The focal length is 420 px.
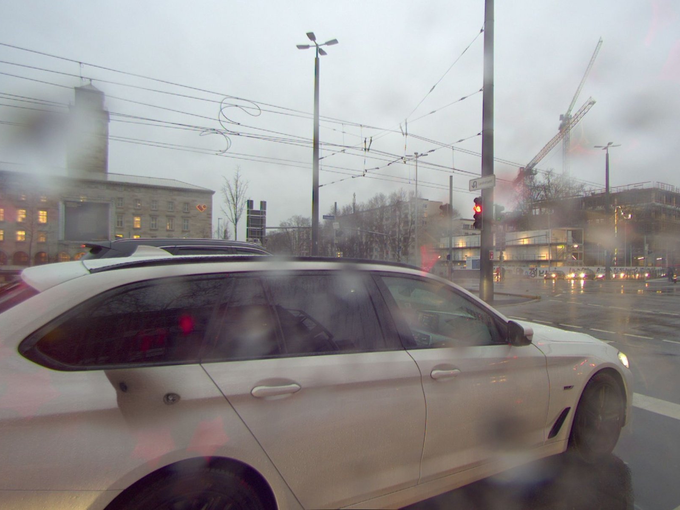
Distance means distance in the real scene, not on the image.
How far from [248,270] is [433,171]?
541 inches

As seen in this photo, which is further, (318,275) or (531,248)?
(531,248)

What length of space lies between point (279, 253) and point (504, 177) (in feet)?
43.6

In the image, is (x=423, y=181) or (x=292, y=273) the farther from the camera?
(x=423, y=181)

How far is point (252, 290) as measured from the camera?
2.13 m

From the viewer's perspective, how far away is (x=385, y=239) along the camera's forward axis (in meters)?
53.2

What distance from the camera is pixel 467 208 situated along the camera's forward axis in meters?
14.8

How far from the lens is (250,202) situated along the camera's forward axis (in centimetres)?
4272

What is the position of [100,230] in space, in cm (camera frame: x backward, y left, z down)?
(-4865, 2698, -271)

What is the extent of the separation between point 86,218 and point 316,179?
1441 inches

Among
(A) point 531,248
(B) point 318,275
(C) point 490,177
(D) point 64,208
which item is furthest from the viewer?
(A) point 531,248

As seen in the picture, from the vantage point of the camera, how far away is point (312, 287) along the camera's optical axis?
7.53 ft

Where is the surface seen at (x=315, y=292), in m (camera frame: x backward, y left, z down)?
(-2.28, 0.13, 0.20)

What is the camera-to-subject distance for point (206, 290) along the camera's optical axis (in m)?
2.00

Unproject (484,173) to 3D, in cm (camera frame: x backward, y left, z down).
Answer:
(-1438, -504, -274)

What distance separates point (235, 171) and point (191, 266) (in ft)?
70.1

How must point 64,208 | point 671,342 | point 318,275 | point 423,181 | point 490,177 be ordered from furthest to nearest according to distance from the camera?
point 64,208, point 423,181, point 490,177, point 671,342, point 318,275

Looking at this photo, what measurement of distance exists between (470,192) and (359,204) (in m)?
9.34

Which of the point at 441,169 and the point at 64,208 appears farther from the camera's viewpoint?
the point at 64,208

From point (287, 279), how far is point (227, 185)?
20.9m

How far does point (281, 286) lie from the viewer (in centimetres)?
220

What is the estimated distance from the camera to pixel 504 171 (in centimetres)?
1413

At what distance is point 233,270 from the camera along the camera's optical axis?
1997 millimetres
